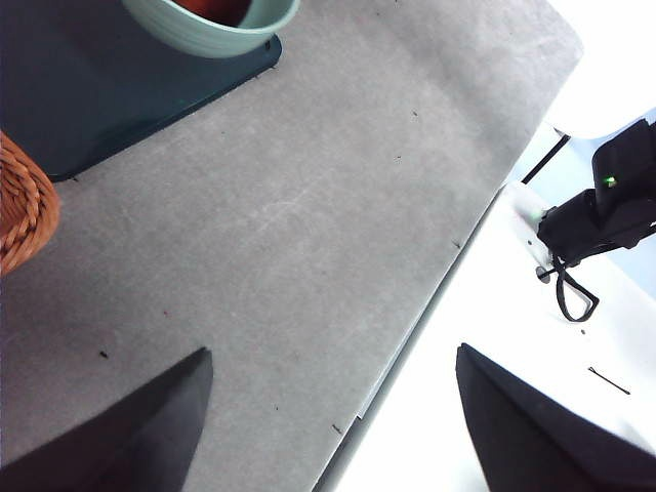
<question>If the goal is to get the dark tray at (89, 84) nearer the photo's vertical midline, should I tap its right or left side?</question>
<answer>Left</answer>
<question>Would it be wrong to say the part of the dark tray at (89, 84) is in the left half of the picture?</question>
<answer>No</answer>
